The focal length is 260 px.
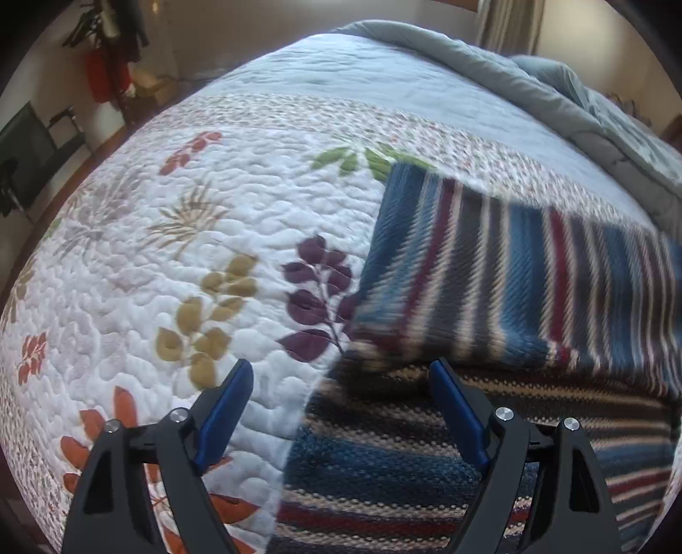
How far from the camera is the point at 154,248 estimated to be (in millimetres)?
182

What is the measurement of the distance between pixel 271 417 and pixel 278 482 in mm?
39

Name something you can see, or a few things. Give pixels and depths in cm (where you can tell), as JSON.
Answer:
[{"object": "black chair", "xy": [30, 154]}, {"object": "floral quilt", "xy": [179, 238], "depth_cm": 18.8}, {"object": "striped knit sweater", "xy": [503, 298], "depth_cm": 15.2}]

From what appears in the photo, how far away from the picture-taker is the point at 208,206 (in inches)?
8.12

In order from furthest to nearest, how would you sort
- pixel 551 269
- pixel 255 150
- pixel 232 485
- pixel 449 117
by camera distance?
pixel 449 117 > pixel 255 150 > pixel 551 269 > pixel 232 485

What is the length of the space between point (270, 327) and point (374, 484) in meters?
0.108

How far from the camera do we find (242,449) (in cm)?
11.7

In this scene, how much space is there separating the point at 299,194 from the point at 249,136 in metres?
0.149

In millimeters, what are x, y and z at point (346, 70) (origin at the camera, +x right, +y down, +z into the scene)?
(14, -551, 486)

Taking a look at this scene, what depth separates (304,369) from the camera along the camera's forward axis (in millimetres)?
145

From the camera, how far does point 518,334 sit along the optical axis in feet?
0.438

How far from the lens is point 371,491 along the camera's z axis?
10.4cm

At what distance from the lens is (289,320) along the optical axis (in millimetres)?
159

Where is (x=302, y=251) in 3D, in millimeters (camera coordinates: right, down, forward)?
(-27, -27, 185)

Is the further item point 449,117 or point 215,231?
point 449,117

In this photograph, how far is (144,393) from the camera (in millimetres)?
123

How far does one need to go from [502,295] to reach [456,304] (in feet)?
0.132
